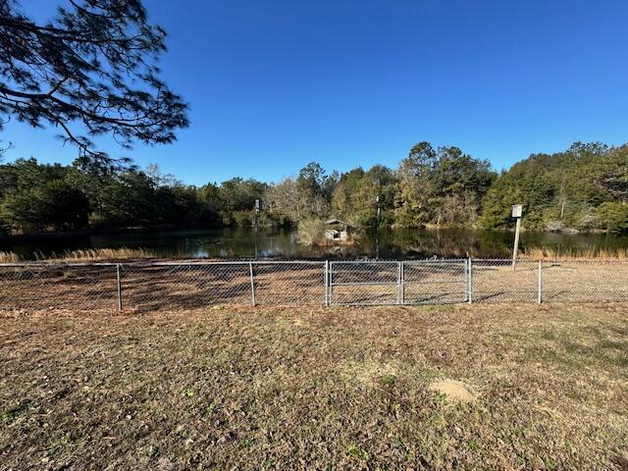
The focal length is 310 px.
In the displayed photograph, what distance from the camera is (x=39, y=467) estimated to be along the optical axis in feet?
7.11

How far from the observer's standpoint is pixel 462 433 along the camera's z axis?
253cm

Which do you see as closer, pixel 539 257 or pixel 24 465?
pixel 24 465

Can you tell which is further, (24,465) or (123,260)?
(123,260)

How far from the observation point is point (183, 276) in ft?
30.9

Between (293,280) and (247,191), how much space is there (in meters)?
55.4

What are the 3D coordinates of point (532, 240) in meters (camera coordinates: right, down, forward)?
(20.54, 0.51, 28.92)

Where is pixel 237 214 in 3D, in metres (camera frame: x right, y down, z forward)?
(-13.76, -3.82, 55.62)

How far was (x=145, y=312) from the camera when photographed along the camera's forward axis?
5945 mm

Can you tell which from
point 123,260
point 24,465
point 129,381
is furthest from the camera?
point 123,260

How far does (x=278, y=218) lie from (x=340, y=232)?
73.1 ft

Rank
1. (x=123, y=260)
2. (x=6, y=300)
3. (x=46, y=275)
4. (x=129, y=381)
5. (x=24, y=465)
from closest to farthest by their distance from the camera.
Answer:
(x=24, y=465) < (x=129, y=381) < (x=6, y=300) < (x=46, y=275) < (x=123, y=260)

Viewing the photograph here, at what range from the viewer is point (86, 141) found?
7605 mm

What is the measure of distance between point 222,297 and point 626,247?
29432 mm

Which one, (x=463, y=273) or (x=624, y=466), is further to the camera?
(x=463, y=273)

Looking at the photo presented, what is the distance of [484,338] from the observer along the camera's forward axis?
4543 mm

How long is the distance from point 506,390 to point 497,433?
2.66ft

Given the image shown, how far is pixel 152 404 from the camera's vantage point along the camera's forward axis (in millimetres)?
2910

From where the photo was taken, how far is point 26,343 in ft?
14.1

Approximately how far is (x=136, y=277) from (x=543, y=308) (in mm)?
10265

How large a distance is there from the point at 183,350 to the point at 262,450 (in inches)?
87.4

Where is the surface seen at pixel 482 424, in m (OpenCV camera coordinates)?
(1.45, 1.62, 2.64)

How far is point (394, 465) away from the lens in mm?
2207
